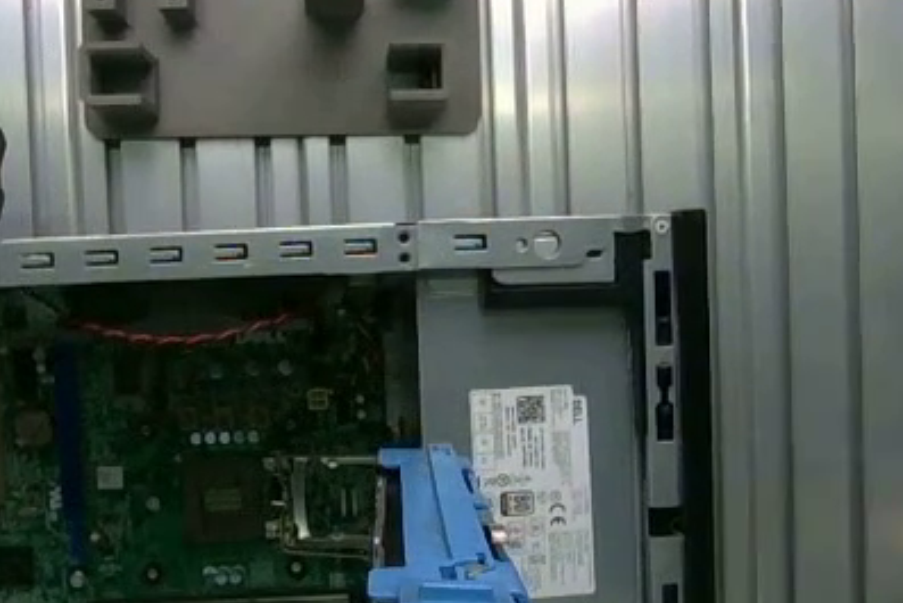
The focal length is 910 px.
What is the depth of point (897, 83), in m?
0.487
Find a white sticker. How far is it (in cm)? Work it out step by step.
Position in the image: (531, 433)
Edges: (527, 387), (538, 596)
Apparent size = sqrt((538 - 527)^2 + (596 - 387)^2) = 209 px
Real size ≈ 7.6 cm
Depth = focal length * real size / apparent size = 910 * 7.6 / 209 = 33.1 cm
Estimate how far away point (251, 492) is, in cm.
46.3
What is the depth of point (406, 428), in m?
0.462
